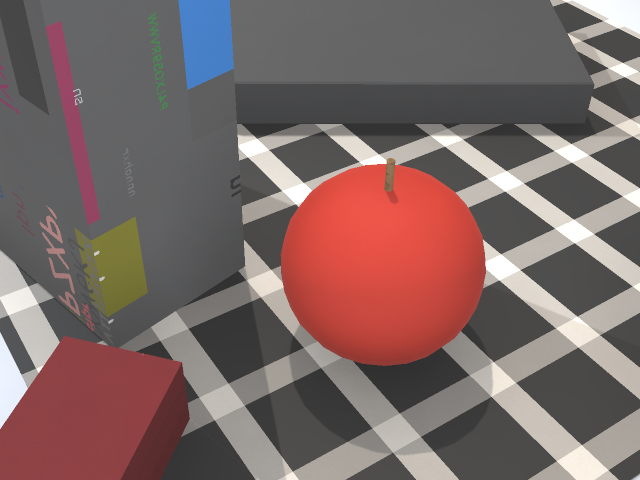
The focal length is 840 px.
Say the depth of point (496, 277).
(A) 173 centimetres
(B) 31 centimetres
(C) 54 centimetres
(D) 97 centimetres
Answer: (B) 31 centimetres
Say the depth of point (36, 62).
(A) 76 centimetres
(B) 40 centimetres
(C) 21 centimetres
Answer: (C) 21 centimetres
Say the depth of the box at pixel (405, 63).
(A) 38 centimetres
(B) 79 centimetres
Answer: (A) 38 centimetres
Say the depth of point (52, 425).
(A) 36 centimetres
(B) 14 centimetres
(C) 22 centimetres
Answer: (C) 22 centimetres
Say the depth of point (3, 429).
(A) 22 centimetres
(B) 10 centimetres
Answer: (A) 22 centimetres
